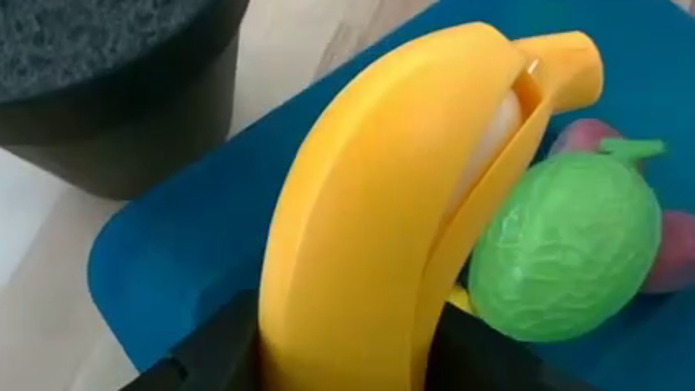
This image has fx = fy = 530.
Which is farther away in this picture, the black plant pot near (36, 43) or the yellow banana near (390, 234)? The black plant pot.
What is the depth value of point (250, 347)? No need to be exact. Around 80 mm.
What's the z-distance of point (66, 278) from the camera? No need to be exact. Around 233 mm.
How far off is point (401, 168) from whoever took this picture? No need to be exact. Around 78 mm.
